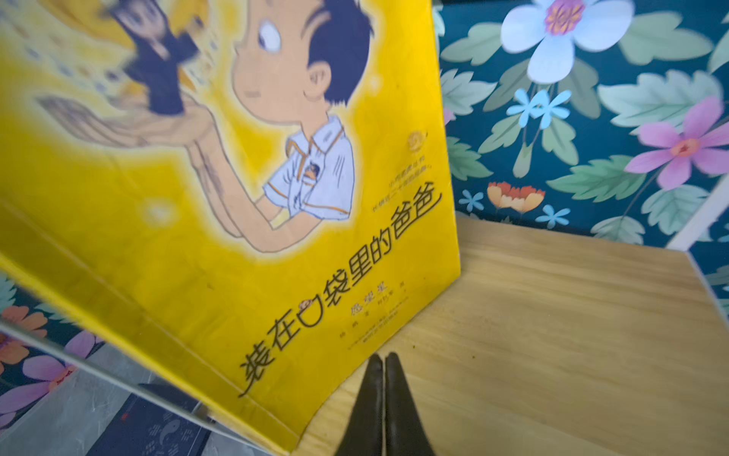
The camera is separated from the point at (575, 195) by 11 inches.
The camera is separated from the point at (152, 196) by 3 inches.
The camera is separated from the point at (518, 162) by 11 inches.
The camera is separated from the point at (390, 207) by 5 inches.
